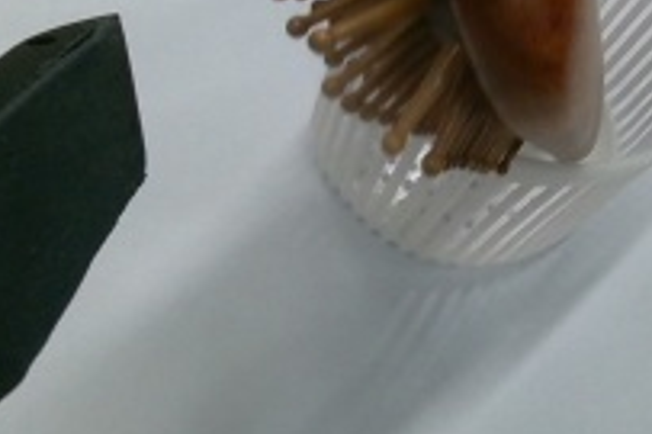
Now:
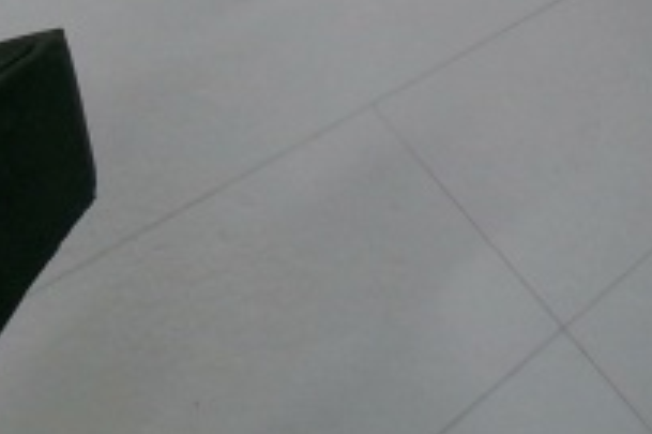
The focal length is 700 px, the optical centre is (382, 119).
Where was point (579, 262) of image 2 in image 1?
out of view
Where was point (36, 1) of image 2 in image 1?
out of view
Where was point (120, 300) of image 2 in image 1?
out of view
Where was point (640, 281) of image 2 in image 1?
out of view
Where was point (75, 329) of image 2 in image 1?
out of view
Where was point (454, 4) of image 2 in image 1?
out of view
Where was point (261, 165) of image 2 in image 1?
out of view
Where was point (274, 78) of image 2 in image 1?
out of view
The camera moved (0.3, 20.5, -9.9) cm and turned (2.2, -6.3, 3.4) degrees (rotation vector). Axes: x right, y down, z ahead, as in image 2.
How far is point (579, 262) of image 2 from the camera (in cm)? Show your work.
Match in image 1: out of view, so can't triangulate
Depth ≈ 21.4 cm
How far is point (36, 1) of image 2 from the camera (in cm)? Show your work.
Match in image 1: out of view, so can't triangulate
Depth ≈ 24.1 cm
